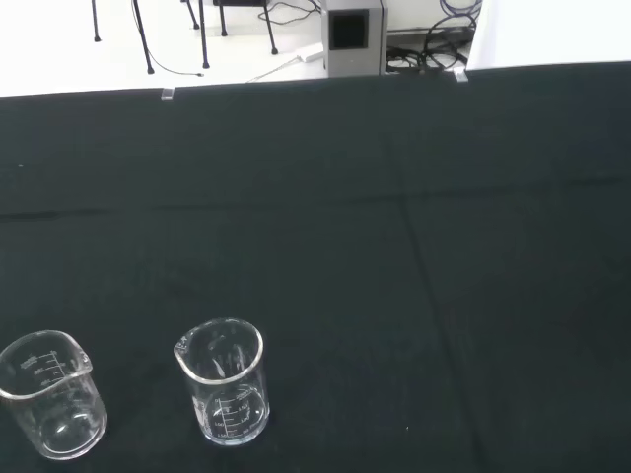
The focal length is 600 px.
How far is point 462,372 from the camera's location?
58.0 cm

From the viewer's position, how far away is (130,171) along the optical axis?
0.840m

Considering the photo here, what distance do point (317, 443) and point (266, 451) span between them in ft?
0.146

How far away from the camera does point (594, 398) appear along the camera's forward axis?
1.828ft

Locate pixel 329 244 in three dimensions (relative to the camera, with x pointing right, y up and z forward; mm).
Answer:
(14, -9, 720)

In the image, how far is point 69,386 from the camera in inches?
19.17

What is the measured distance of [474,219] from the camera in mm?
751

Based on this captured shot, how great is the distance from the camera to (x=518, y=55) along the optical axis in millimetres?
1715

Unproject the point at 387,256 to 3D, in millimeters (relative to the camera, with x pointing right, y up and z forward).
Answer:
(81, -23, 703)

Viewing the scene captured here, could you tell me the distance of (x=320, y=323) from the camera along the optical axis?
0.628 meters

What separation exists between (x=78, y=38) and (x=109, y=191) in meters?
2.182

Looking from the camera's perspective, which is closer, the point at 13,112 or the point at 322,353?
the point at 322,353

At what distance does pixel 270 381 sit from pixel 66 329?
0.742 feet

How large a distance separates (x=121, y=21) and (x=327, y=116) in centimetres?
223.5

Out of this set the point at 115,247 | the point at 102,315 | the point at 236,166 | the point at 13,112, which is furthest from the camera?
the point at 13,112

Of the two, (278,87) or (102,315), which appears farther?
(278,87)

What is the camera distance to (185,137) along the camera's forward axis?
905 millimetres

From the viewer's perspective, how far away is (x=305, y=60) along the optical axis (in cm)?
245.1

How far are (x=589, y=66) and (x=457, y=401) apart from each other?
0.749 meters

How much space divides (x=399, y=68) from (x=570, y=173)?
1.661 m

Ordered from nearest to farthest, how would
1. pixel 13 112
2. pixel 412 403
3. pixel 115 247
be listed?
pixel 412 403 → pixel 115 247 → pixel 13 112

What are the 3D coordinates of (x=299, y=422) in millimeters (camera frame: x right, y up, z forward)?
(-17, -166, 542)
